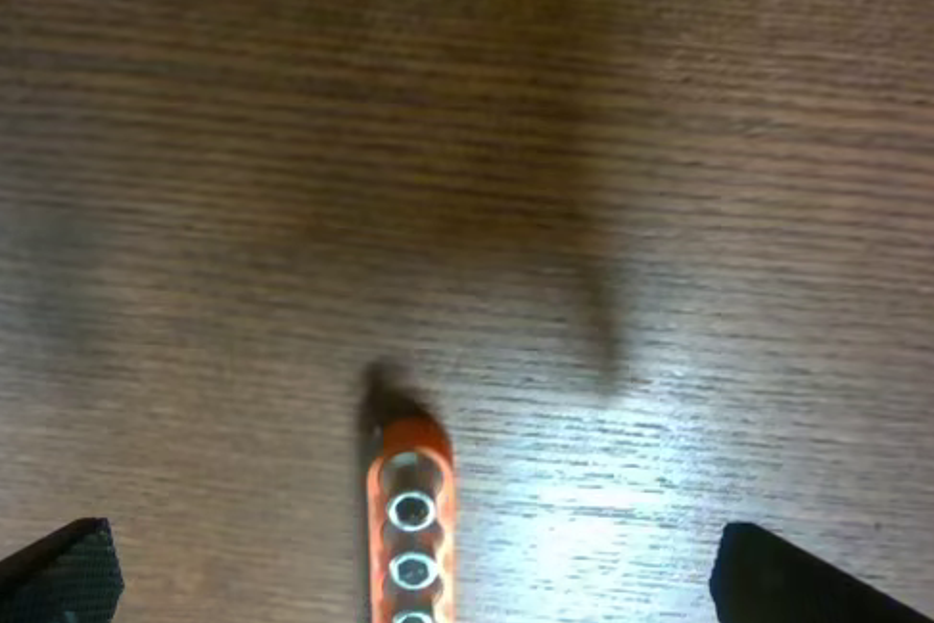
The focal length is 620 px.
Query: how far till the fingertips are even with the orange socket rail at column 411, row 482
Result: 0.6 inches.
